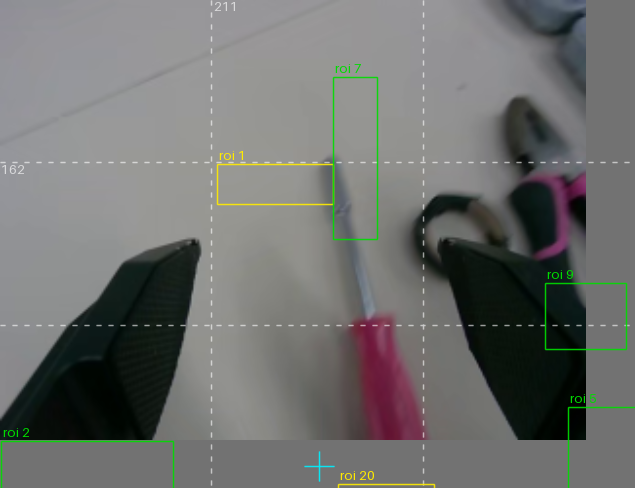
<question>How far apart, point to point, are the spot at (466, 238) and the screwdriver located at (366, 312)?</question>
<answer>0.064 meters.</answer>
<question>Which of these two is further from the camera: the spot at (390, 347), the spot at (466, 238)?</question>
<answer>The spot at (466, 238).</answer>
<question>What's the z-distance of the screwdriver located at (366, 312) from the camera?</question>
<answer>0.155 meters.</answer>
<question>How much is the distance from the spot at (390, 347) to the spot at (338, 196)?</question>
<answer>0.081 meters.</answer>
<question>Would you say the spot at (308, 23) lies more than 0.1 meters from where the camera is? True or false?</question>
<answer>True.</answer>
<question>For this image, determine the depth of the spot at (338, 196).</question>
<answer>0.188 meters.</answer>
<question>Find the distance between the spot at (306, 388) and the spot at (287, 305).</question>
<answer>0.035 meters.</answer>
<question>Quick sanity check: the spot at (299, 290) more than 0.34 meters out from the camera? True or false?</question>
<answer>False.</answer>
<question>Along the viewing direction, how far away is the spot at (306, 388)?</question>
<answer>0.146 meters.</answer>
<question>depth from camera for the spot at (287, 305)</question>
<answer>0.162 meters.</answer>
